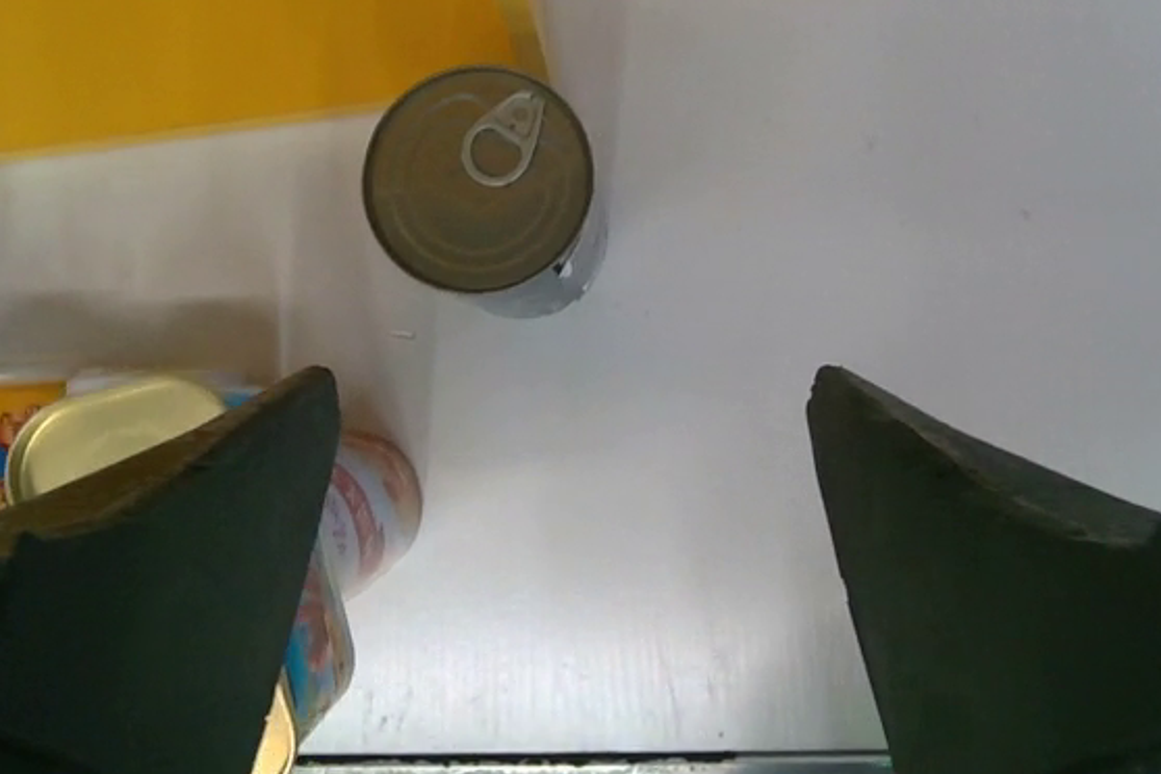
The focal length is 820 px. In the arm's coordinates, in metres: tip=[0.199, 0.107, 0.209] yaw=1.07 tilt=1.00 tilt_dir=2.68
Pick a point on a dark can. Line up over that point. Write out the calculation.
Dark can: at (479, 186)
Going straight down, the gripper lands at: (603, 378)
Gap right in the image ≈ -0.036 m
Gap up in the image ≈ 0.061 m
Image right, in the arm's axes = (cos(yaw), sin(yaw)) = (cos(1.07), sin(1.07)) = (0.480, 0.877)
Image up, in the arm's axes = (-sin(yaw), cos(yaw)) = (-0.877, 0.480)
Move = gap right × image right + gap up × image up = -0.036 × (0.480, 0.877) + 0.061 × (-0.877, 0.480) = (-0.071, -0.002) m
Target = tip + move = (0.199, 0.107) + (-0.071, -0.002) = (0.128, 0.105) m
Length of the move = √((-0.071)² + (-0.002)²) = 0.071 m
Lined up already (within 0.02 m)? 0.071 ≥ 0.02, so no
